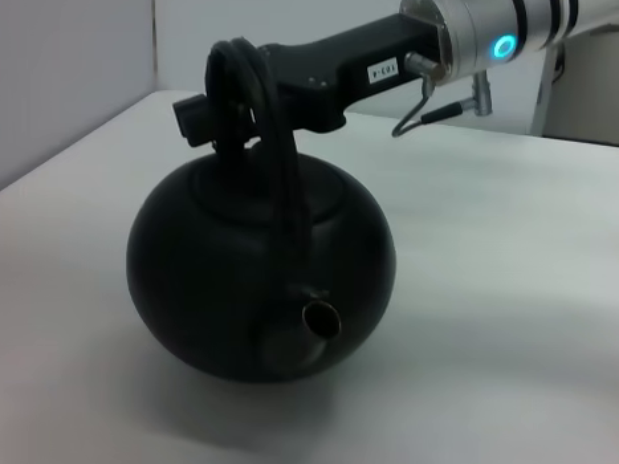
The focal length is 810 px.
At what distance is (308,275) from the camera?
1.129 ft

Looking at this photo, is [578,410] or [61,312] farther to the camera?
[61,312]

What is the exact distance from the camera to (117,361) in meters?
0.434

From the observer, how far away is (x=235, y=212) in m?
0.354

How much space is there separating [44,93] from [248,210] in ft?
1.211

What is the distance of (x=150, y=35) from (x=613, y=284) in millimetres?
517

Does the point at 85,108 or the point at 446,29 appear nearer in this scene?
the point at 446,29

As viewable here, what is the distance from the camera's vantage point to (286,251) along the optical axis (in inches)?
13.50

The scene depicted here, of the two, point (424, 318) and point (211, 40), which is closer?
point (424, 318)

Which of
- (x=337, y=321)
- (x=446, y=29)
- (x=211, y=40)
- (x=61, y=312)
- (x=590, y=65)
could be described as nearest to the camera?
(x=337, y=321)

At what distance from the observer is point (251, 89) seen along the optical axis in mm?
329

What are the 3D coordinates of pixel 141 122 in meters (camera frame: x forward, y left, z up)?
(0.763, 0.159, 0.104)

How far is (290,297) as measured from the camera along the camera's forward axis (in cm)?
33.9

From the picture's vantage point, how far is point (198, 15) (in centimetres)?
81.1

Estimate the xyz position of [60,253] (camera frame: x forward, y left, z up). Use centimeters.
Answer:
(53.3, 16.4, -1.4)

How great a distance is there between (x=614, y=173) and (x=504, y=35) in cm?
35.0

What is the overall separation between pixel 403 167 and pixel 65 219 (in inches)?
11.19

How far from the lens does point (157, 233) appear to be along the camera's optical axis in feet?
1.190

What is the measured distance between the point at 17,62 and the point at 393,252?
1.206 ft

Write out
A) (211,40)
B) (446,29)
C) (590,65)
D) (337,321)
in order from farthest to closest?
(590,65), (211,40), (446,29), (337,321)

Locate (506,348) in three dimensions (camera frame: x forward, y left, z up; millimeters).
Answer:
(462, -112, -66)

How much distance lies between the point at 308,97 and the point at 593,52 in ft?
7.091

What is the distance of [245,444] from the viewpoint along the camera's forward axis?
15.02 inches
